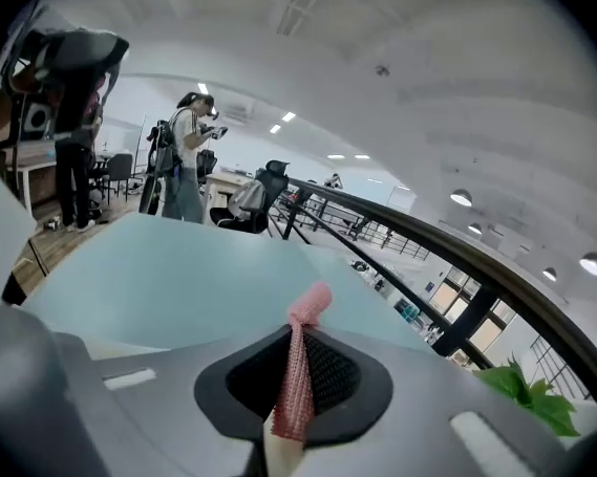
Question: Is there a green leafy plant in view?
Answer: Yes, green leaves are visible at the lower right.

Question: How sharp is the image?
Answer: The image is somewhat soft, with background details looking blurry.

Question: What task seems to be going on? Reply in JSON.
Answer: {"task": "holding or moving a pink cloth with the gripper above a pale blue-green table"}

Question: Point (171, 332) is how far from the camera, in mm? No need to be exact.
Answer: 153

